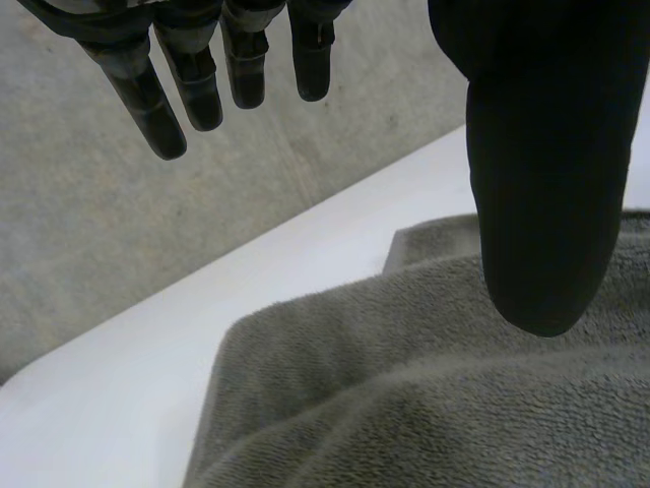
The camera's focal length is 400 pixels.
- pixel 267,193 depth (from camera): 0.700 m.
- pixel 267,193 to pixel 402,215 straight line: 0.265 m.
- pixel 339,263 camera range: 0.494 m.
